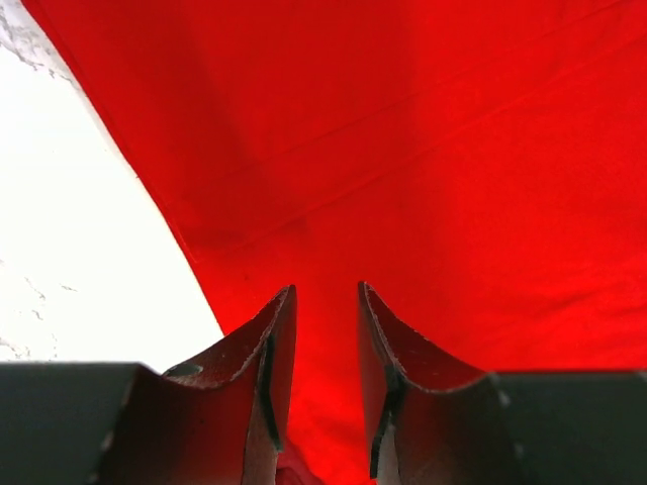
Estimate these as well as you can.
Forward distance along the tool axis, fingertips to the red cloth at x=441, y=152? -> 6.0 cm.
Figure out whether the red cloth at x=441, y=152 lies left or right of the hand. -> Right.
